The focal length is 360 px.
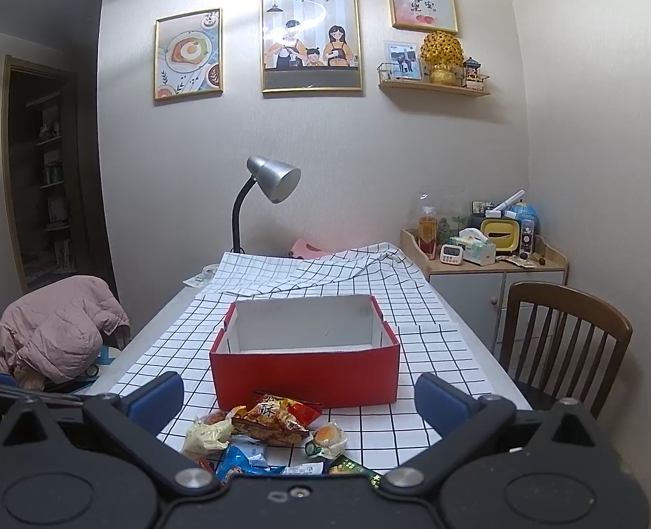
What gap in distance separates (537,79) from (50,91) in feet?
11.95

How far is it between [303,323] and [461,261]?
73.7 cm

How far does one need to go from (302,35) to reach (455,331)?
3.990ft

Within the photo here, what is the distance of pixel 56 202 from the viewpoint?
2.73 metres

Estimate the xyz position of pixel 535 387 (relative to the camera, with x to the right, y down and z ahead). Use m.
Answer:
(0.735, 0.405, 1.032)

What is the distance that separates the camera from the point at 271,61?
1.24 meters

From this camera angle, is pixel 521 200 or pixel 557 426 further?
pixel 521 200

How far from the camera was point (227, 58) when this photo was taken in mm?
1230

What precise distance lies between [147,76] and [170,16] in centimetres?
29.0

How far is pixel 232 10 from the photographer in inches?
45.92

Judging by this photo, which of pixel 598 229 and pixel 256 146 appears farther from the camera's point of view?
pixel 256 146

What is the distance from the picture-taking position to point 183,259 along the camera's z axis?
1.44m

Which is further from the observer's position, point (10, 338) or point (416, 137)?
point (416, 137)

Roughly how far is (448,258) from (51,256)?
3733 millimetres

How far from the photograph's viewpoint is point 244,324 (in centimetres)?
70.0

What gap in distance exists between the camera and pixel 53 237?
290.3 centimetres

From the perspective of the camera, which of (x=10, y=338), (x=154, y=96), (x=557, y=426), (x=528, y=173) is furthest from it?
(x=528, y=173)

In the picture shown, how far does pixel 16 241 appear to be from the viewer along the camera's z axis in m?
1.70

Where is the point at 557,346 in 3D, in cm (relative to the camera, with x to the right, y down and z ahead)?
(74.5, 24.4, 94.5)

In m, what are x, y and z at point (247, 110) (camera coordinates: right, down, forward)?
(-0.296, -0.610, 1.297)

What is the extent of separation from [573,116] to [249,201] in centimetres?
132.5

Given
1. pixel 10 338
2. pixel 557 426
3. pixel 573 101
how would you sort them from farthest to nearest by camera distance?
1. pixel 573 101
2. pixel 10 338
3. pixel 557 426

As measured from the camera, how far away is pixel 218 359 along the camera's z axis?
490 mm
